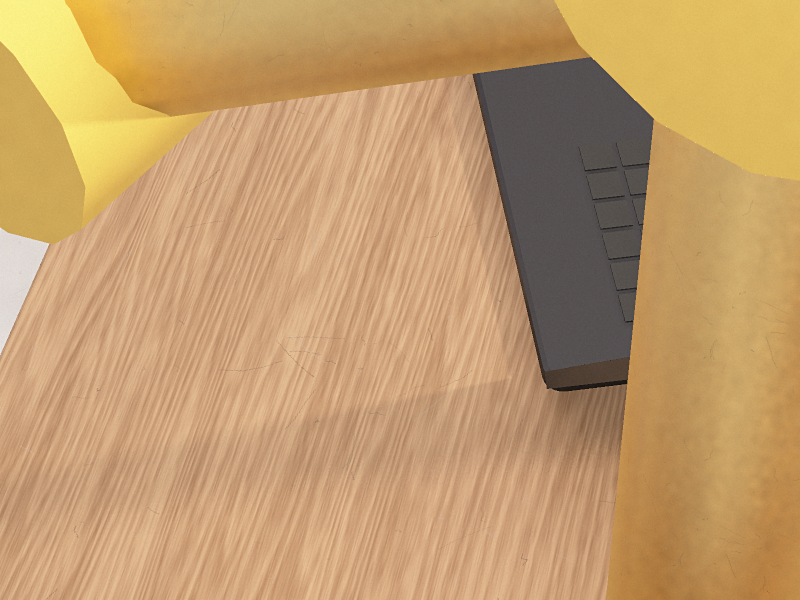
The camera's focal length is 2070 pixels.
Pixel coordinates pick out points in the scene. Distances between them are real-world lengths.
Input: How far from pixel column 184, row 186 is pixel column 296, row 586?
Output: 0.238 m
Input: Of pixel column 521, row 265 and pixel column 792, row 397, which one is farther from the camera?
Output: pixel column 521, row 265
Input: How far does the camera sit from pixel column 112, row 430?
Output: 0.947 m
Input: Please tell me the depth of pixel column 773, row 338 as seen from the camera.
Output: 0.487 m
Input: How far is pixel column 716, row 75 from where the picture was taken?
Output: 0.410 m
